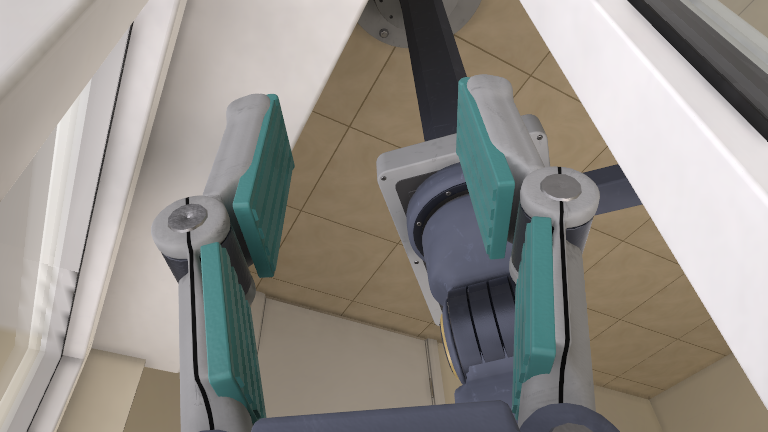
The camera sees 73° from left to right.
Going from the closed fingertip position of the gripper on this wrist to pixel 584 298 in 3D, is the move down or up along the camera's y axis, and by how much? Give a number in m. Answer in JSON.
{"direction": "down", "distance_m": 0.032}

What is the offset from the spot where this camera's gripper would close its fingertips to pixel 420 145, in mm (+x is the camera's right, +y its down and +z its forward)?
(37, -49, 344)

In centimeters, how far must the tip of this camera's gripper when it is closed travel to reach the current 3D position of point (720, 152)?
12.6

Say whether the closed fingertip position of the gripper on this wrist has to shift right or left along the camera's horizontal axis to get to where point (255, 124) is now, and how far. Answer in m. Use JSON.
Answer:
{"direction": "left", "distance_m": 0.028}

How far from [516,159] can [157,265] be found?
68.7 centimetres

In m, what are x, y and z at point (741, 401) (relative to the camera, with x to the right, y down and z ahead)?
(1.765, 0.916, 2.547)

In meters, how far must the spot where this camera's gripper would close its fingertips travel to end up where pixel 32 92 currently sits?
0.112

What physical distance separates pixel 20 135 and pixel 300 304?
2.106 m

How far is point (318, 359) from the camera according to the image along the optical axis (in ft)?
6.831

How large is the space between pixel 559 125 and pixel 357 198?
71.0 cm

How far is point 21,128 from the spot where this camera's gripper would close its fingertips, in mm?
115

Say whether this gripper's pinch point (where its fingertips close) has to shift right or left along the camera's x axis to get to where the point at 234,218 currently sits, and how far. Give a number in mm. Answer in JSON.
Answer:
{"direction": "left", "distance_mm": 30}

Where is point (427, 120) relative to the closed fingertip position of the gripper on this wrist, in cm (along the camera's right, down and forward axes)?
(7.0, -13.1, 66.5)

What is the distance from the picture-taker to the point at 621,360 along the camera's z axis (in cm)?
266.3

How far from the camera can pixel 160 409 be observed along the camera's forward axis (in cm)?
166.4

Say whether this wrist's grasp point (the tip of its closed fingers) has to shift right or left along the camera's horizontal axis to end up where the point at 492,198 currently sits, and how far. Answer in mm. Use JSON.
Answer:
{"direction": "right", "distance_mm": 26}

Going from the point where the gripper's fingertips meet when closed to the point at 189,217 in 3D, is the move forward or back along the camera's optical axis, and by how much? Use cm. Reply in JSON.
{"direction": "back", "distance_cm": 3.3}

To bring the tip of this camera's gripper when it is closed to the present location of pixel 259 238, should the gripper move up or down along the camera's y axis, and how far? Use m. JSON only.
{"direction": "down", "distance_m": 0.022}

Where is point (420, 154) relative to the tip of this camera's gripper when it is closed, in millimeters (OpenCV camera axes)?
(36, -39, 334)

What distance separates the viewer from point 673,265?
214.6 centimetres
